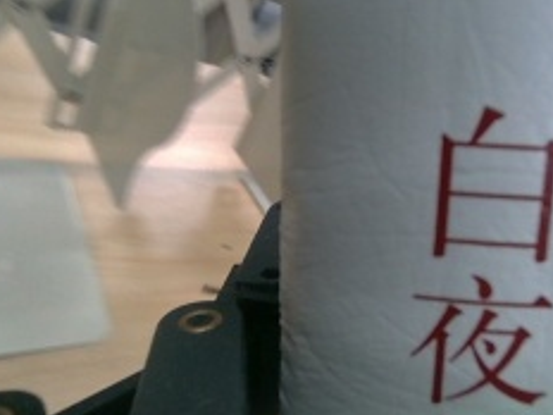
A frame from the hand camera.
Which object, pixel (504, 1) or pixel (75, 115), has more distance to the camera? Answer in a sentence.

Between pixel (504, 1) and pixel (75, 115), the one lying at greater depth is pixel (75, 115).

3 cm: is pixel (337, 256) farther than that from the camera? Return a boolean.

true

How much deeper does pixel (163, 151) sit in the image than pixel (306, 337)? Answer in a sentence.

The distance from the camera to pixel (163, 151) minus the distance to pixel (306, 337) comes out to 35.3 cm.

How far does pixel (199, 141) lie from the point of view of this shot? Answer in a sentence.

In this image, the depth of pixel (199, 141) is roughly 45.0 cm.

